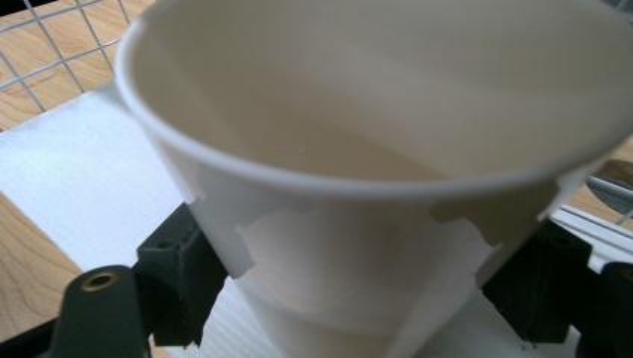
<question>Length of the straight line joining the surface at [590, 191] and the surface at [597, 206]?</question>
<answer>It's about 1.1 cm.</answer>
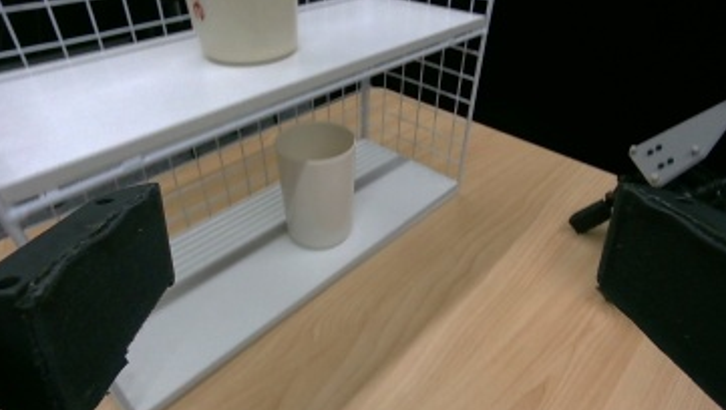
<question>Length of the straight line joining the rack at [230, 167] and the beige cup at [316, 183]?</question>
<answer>It's about 23.3 cm.</answer>
